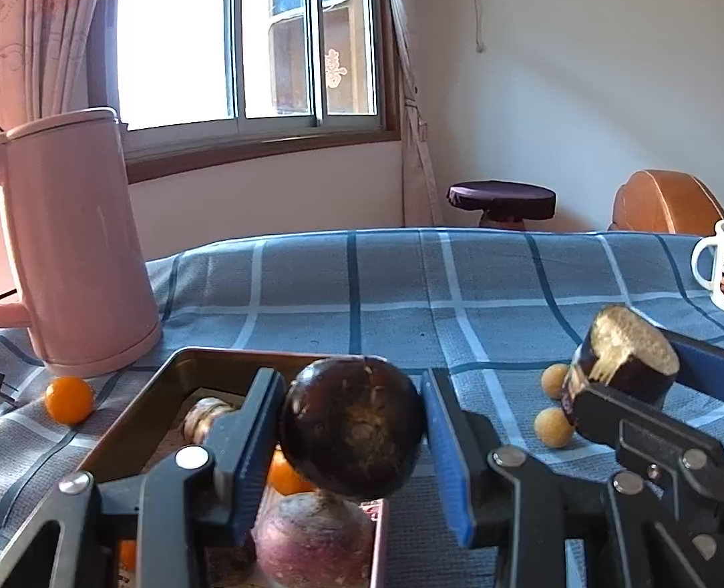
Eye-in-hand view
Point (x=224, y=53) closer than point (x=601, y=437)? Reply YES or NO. NO
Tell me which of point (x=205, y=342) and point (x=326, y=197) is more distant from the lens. Between point (x=205, y=342) and point (x=326, y=197), the greater distance from the camera belongs to point (x=326, y=197).
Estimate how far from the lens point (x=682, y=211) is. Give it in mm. Point (x=682, y=211) has a depth from the camera of 1037 mm.
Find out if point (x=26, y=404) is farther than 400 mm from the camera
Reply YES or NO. NO
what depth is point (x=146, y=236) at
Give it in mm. The estimated depth of point (x=146, y=236) from the camera is 1076 mm.
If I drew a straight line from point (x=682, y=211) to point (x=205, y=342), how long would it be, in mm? The Euclidean distance from point (x=682, y=211) to point (x=205, y=342) measures 1431 mm.
